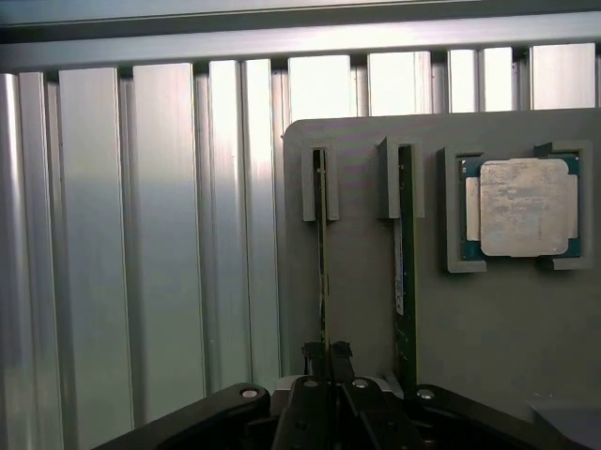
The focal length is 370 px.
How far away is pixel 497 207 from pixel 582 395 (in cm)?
10.4

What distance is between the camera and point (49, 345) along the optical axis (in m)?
0.20

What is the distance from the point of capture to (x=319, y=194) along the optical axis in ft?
0.53

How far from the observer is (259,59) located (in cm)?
18.8

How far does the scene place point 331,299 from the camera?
0.18 metres

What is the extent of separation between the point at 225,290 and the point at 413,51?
6.09 inches

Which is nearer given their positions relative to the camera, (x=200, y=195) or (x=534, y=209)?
(x=534, y=209)

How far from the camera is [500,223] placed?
0.536ft

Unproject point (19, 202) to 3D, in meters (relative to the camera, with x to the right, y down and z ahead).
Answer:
(-0.149, -0.015, 0.195)

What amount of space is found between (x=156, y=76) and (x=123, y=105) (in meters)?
0.02

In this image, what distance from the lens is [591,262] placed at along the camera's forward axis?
164 millimetres

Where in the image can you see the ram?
(321, 254)

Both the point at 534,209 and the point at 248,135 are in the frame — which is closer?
the point at 534,209

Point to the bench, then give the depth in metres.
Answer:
(170, 235), 0.191 metres

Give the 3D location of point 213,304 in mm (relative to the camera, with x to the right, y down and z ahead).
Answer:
(-44, 39, 191)

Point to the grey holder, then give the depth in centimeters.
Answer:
[357, 310], 18.0 centimeters

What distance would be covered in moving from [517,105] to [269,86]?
4.93 inches

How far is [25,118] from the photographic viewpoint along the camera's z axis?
0.19 metres

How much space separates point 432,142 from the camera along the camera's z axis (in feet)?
0.58
